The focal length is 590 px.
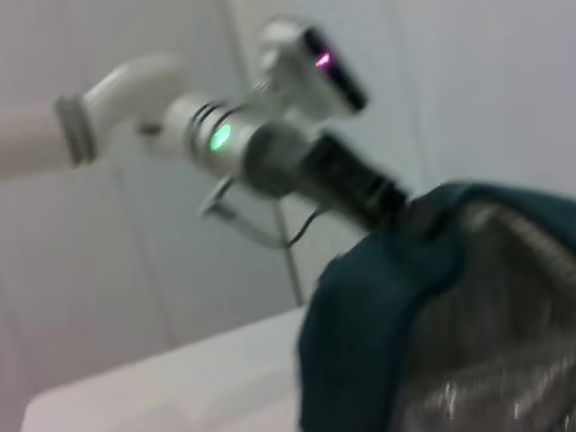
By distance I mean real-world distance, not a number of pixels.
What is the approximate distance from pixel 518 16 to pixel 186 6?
91.2 cm

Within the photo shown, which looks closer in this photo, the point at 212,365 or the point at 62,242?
the point at 212,365

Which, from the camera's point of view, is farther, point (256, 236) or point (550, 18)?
point (256, 236)

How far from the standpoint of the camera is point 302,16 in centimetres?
92.6

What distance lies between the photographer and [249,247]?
150.1 cm

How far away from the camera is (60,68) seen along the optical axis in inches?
50.25

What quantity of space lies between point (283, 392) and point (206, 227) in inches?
32.23

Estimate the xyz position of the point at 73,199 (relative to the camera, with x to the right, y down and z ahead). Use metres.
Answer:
(-0.498, -0.038, 1.381)

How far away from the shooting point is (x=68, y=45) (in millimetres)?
1264

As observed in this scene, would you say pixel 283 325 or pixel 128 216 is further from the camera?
pixel 128 216

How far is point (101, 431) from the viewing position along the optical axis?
2.227 feet

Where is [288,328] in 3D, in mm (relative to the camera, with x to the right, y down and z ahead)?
(0, 161, 847)

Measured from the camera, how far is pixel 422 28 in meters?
0.665

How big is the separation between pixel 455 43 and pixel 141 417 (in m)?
0.543

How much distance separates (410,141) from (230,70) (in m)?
0.690

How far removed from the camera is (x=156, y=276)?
1.480 metres

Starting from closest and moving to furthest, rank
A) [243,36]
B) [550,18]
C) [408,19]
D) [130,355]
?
[550,18] < [408,19] < [243,36] < [130,355]

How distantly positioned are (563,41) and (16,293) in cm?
131.8

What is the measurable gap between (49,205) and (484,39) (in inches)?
43.21

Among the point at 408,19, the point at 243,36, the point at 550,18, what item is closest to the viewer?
the point at 550,18

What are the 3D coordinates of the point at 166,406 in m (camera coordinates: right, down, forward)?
(-0.144, 0.225, 0.704)

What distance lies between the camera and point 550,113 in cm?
53.5

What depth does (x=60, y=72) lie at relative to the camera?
4.195 ft
